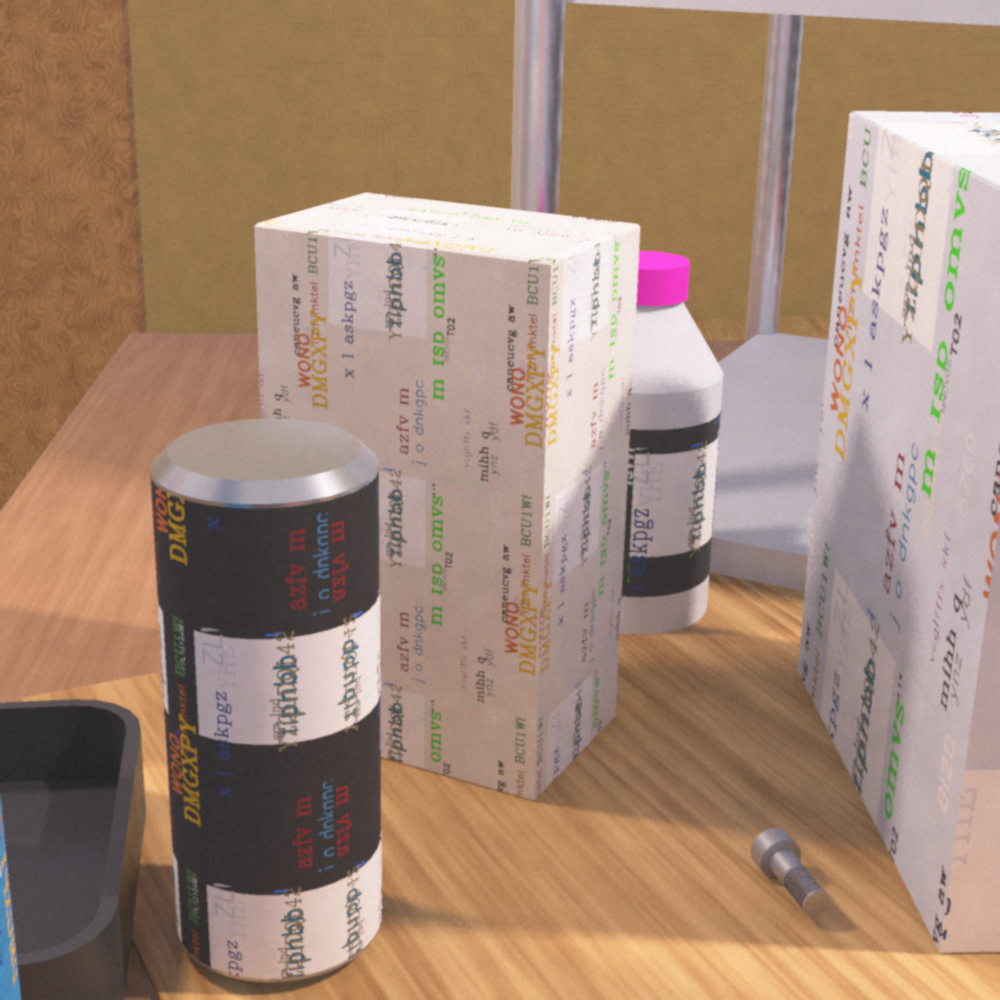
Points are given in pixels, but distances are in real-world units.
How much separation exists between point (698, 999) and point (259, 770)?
0.408 ft

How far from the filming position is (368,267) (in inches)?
18.13

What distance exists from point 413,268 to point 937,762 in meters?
0.194

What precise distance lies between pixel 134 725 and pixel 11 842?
4.6 cm

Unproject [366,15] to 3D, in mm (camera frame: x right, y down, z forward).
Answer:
(-290, -1053, 3553)

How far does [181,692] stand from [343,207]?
0.591 feet

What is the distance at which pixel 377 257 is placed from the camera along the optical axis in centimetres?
45.8

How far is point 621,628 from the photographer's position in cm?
60.3

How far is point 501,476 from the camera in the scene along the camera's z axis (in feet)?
1.514

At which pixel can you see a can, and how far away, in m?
(271,694), 0.375 m

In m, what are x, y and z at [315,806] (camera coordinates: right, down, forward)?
(-0.044, 0.073, 0.389)

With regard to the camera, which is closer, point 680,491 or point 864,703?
point 864,703

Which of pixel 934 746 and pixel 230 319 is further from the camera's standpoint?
pixel 230 319

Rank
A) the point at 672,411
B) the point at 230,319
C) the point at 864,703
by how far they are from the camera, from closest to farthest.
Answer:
the point at 864,703 < the point at 672,411 < the point at 230,319

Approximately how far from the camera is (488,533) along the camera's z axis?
1.540ft

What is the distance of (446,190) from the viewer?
3727 millimetres

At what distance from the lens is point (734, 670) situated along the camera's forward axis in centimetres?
57.7

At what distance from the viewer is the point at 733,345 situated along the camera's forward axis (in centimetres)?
99.6
